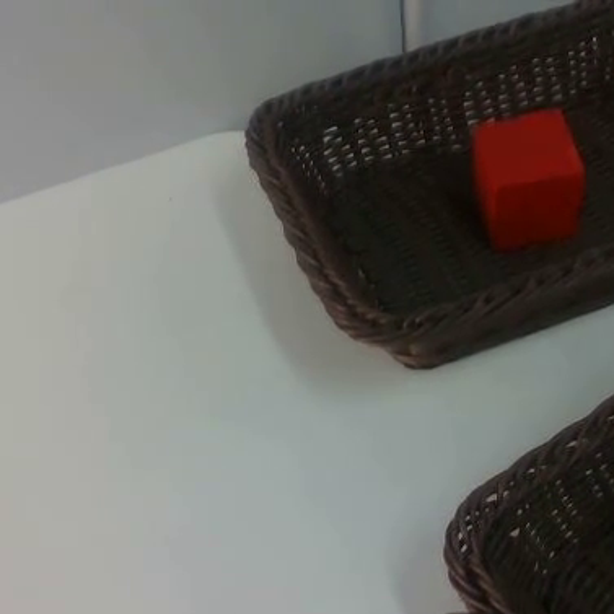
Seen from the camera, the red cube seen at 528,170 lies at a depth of 52.8 centimetres.
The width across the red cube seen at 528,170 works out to 5.6 centimetres.
